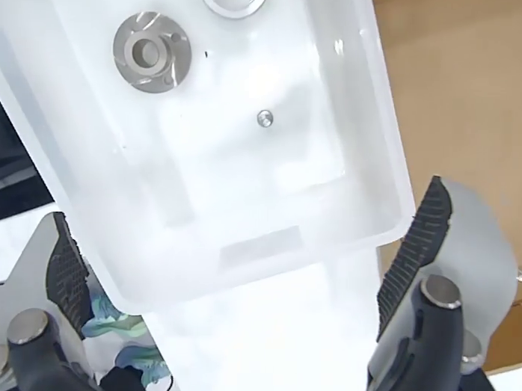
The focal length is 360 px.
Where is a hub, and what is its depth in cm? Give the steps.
Position in the image: (152, 53)
Endpoints: (147, 12), (156, 93)
Size in pixels = sqrt((156 - 147)^2 + (93 - 12)^2) = 81 px
Actual size ≈ 5.6 cm
Depth = focal length * actual size / size in pixels = 360 * 5.6 / 81 = 24.9 cm
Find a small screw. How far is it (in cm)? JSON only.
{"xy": [262, 117], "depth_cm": 28.3}
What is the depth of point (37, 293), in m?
0.09
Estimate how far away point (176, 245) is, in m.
0.33
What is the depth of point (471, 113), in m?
0.28
